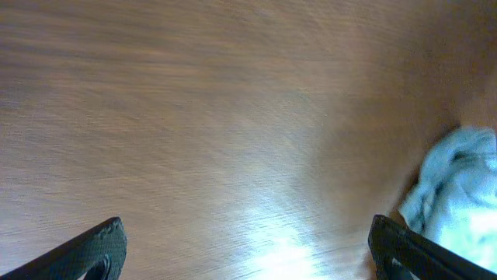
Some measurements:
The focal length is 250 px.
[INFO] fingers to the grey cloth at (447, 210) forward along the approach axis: 4.1 inches
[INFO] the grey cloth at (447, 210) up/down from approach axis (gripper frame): down 3.3 inches
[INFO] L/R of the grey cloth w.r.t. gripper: right
